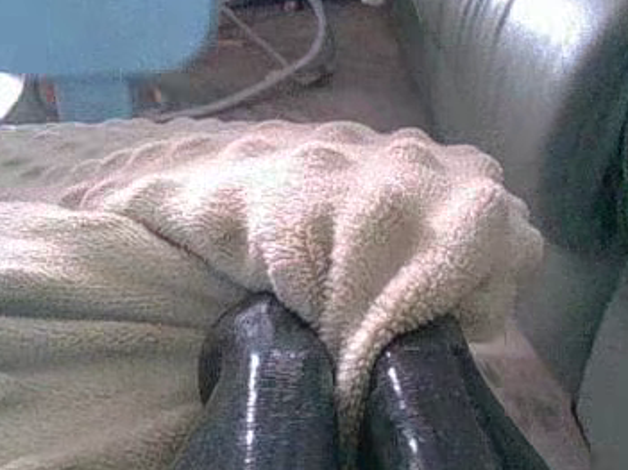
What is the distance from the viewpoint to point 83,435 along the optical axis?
90 millimetres

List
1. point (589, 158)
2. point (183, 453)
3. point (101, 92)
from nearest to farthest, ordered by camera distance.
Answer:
point (183, 453) < point (101, 92) < point (589, 158)

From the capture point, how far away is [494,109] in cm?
69.1

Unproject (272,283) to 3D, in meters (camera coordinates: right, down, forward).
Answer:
(-0.005, 0.006, 0.084)

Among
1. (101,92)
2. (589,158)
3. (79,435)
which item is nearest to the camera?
(79,435)

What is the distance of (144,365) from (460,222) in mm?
47

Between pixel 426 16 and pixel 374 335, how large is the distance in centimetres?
92.0

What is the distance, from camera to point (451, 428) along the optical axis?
64 millimetres

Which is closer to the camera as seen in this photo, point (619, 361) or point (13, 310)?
point (13, 310)

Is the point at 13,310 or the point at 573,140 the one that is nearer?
the point at 13,310

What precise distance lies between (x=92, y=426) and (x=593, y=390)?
632 mm

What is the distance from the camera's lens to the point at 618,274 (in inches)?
22.77

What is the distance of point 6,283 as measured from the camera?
9.7cm

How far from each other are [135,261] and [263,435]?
1.87 inches

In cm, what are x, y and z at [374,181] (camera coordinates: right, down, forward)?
(0.7, -0.6, 8.7)

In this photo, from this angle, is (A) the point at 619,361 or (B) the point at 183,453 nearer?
(B) the point at 183,453

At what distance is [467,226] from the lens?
8.2cm

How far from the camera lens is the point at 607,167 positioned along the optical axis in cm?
52.9

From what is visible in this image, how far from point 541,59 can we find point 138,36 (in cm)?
32.3

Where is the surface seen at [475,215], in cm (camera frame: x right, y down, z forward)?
(1.8, -0.2, 8.3)

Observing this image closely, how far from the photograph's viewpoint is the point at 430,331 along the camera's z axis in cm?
7.5

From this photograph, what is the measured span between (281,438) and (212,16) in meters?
0.40

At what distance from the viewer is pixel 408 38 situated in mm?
1085
